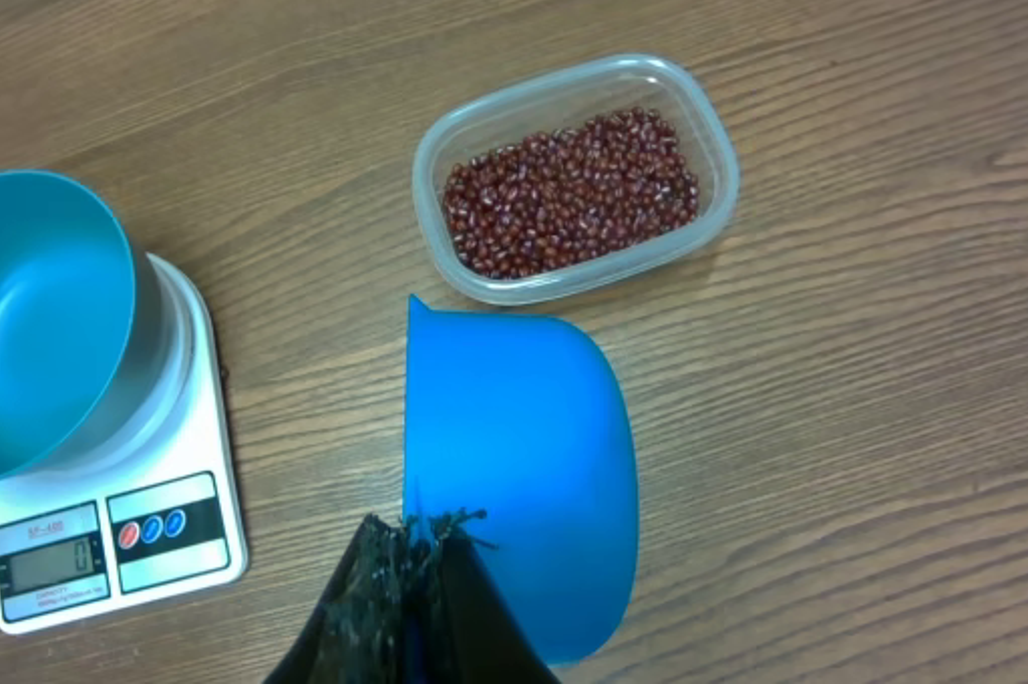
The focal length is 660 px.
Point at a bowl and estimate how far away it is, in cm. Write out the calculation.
Position in the image: (552, 101)
Edge pixels: (424, 230), (723, 130)
Span in the image = sqrt((723 - 424)**2 + (230 - 130)**2) = 315 px
Real span ~ 16.0 cm
Depth = focal length * real span / span in the image = 660 * 16.0 / 315 = 33.5 cm
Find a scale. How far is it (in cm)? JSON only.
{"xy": [115, 524], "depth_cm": 37.3}
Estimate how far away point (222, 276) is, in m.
0.431
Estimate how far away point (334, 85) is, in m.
0.462
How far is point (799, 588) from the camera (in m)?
0.329
